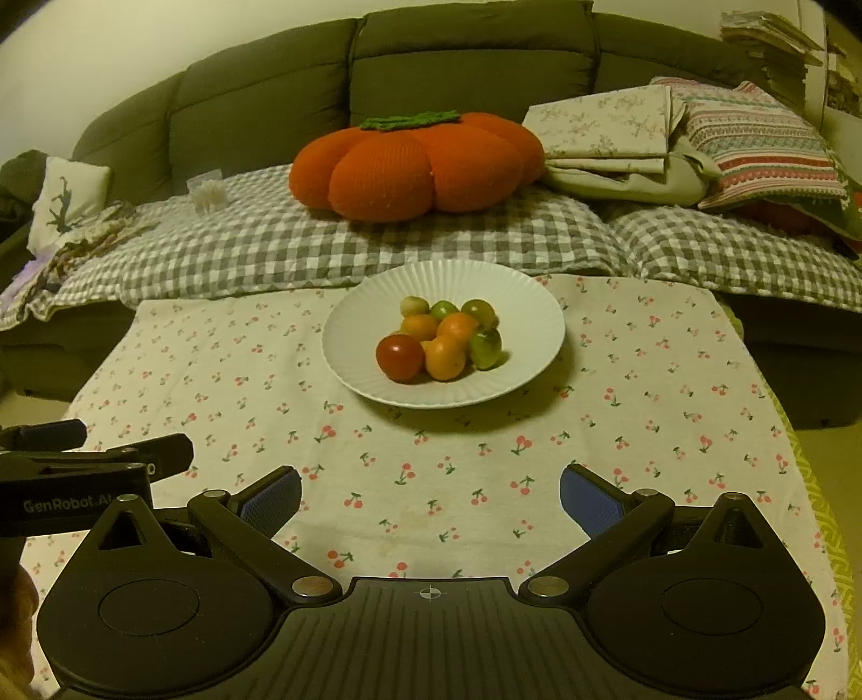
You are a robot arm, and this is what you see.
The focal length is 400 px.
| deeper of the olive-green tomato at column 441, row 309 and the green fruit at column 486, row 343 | olive-green tomato |
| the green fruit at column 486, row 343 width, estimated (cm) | 2.6 |
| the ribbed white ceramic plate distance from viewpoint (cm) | 38.8 |
